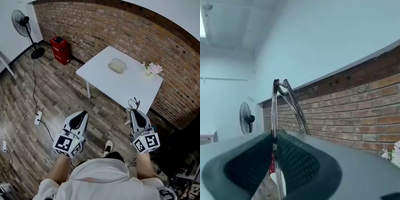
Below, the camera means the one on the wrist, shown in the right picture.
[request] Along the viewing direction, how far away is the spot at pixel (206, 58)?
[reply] The spot at pixel (206, 58) sits about 2149 mm away.
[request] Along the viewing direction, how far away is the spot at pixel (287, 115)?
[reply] The spot at pixel (287, 115) sits about 1742 mm away.
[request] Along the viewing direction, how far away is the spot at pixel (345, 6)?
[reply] The spot at pixel (345, 6) sits about 617 mm away.
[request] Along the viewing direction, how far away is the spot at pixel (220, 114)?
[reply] The spot at pixel (220, 114) sits about 2315 mm away.
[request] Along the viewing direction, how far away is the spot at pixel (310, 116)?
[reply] The spot at pixel (310, 116) sits about 1290 mm away.
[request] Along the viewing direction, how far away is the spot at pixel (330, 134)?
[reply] The spot at pixel (330, 134) sits about 1053 mm away.
